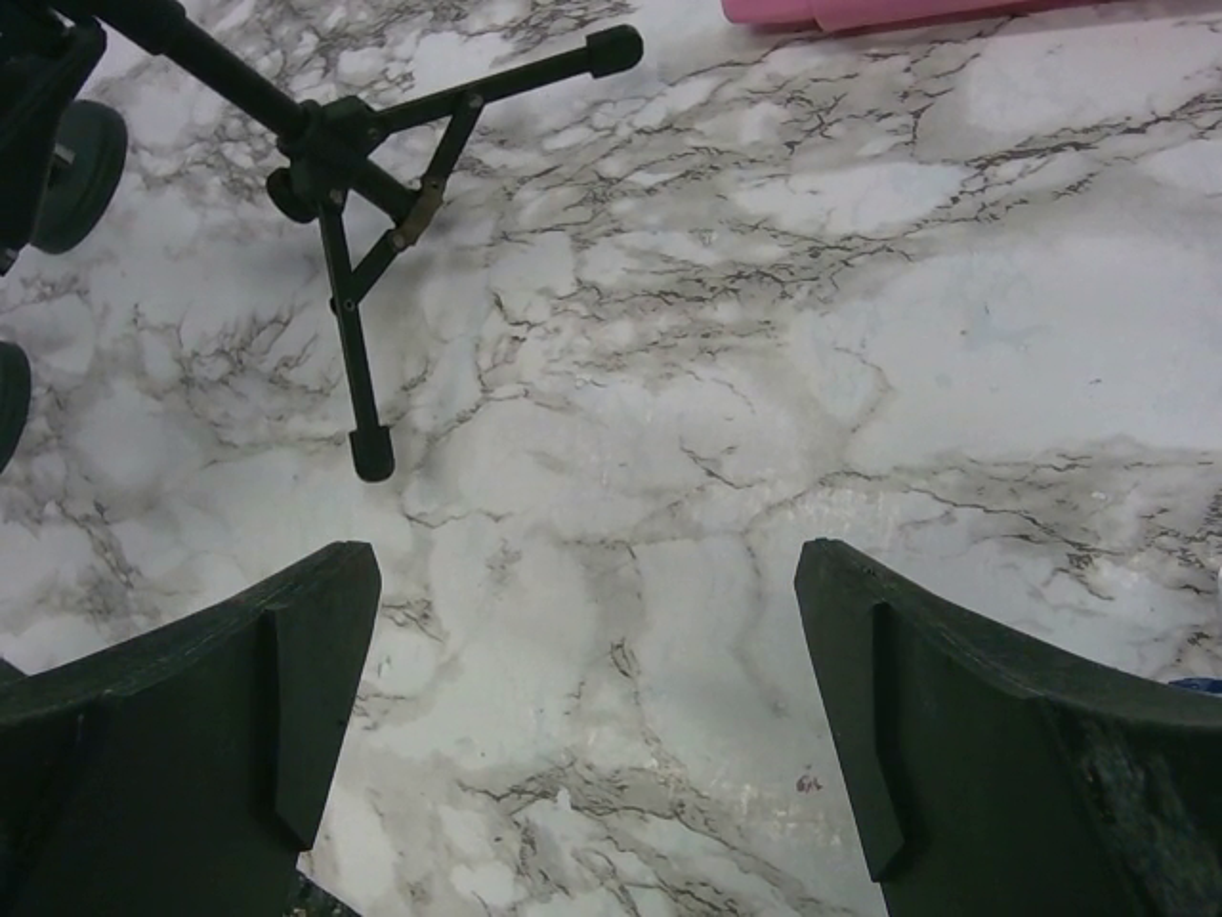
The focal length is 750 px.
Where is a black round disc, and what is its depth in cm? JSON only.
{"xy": [83, 186], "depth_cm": 48.4}
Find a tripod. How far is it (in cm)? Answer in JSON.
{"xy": [329, 142], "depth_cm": 28.3}
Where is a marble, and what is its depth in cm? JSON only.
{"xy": [745, 297], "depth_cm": 25.9}
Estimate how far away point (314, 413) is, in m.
0.35
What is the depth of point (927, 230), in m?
0.23
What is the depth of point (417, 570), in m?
0.30
